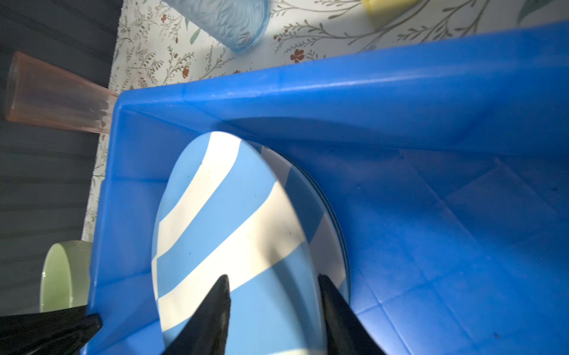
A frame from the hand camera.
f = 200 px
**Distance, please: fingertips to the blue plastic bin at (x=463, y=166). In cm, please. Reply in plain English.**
Measured at the fingertips, my distance to the blue plastic bin at (x=463, y=166) is 13.4 centimeters.

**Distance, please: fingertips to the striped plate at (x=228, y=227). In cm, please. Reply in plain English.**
Measured at the fingertips, my distance to the striped plate at (x=228, y=227) is 6.0 centimeters.

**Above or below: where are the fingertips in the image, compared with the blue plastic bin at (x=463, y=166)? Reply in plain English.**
The fingertips appear below the blue plastic bin at (x=463, y=166) in the image.

